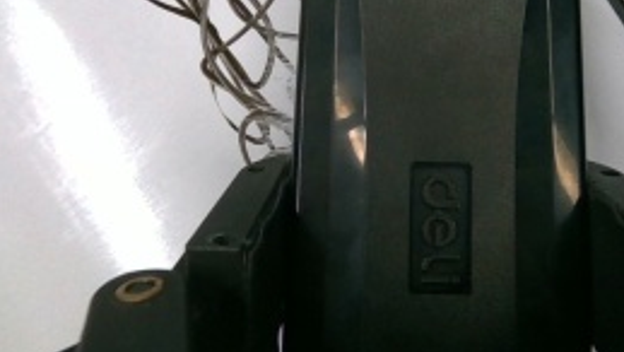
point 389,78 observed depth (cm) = 7.8
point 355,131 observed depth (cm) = 7.8
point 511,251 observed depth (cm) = 7.2
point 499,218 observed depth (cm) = 7.3
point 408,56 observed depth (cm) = 7.8
